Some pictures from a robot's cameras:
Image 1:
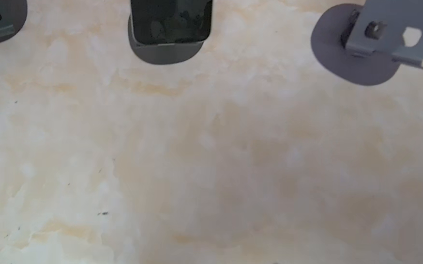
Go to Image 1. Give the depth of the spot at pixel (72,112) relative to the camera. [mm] The range from the camera to the spot at pixel (72,112) is 306 millimeters.
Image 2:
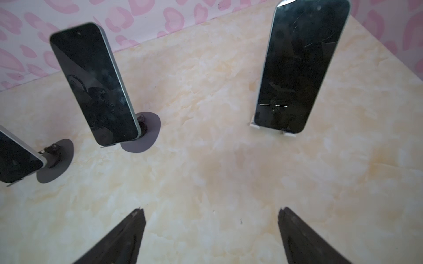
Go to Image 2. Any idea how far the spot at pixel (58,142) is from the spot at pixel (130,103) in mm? The actual distance between the spot at pixel (58,142) and the spot at pixel (130,103) is close to 247 millimeters.
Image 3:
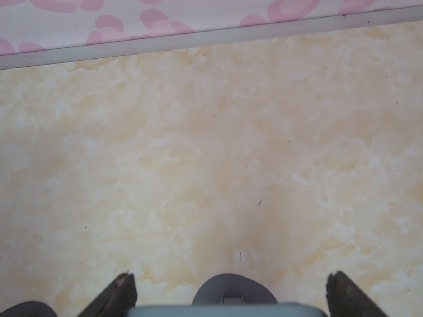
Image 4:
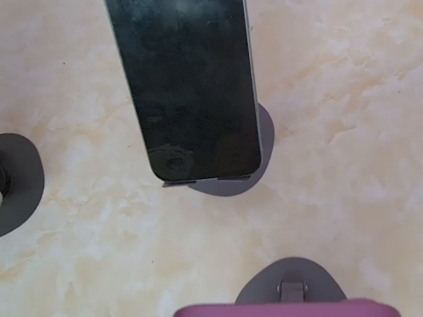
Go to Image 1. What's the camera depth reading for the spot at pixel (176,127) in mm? The spot at pixel (176,127) lies at roughly 315 millimeters from the camera.
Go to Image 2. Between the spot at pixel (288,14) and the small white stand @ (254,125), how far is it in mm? Taking depth into account, the small white stand @ (254,125) and the spot at pixel (288,14) are 133 millimeters apart.
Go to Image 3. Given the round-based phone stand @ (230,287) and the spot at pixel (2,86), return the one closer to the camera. Comparing how far the round-based phone stand @ (230,287) and the spot at pixel (2,86) are from the camera, the nearer is the round-based phone stand @ (230,287).
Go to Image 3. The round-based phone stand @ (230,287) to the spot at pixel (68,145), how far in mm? The Euclidean distance from the round-based phone stand @ (230,287) to the spot at pixel (68,145) measures 215 millimeters.
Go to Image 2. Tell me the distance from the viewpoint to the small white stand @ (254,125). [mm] The estimated depth of the small white stand @ (254,125) from the camera is 233 millimeters.
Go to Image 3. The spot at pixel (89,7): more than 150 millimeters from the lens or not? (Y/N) Y
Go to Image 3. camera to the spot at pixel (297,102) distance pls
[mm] The spot at pixel (297,102) has a depth from the camera of 245 millimeters.
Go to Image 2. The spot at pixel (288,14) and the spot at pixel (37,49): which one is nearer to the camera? From the camera's viewpoint, the closer of the spot at pixel (288,14) and the spot at pixel (37,49) is the spot at pixel (288,14).
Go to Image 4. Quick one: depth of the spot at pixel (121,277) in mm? In camera coordinates, the spot at pixel (121,277) has a depth of 280 millimeters.
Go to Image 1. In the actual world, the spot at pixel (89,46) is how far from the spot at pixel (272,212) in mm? As the crow flies, the spot at pixel (89,46) to the spot at pixel (272,212) is 236 millimeters.
